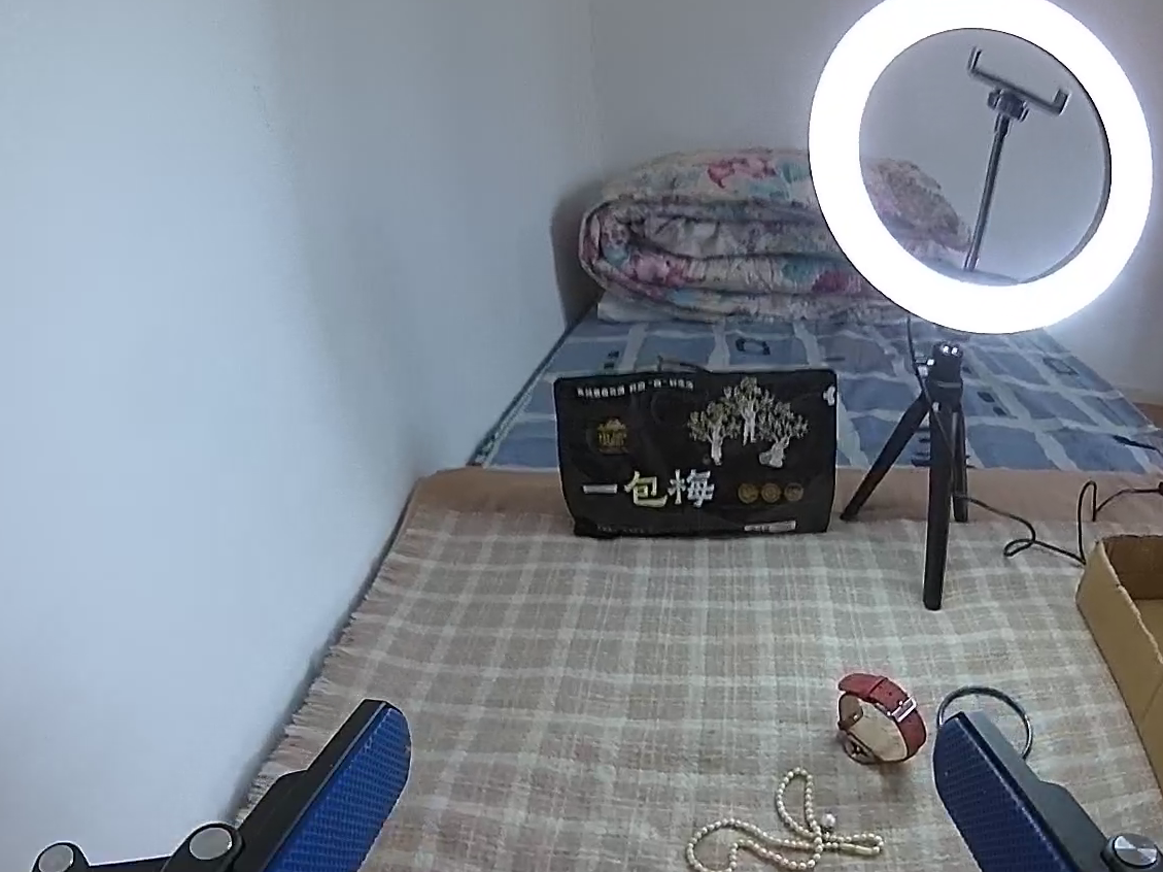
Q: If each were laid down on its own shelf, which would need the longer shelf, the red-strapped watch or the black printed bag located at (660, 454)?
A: the black printed bag
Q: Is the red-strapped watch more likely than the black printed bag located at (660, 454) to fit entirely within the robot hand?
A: yes
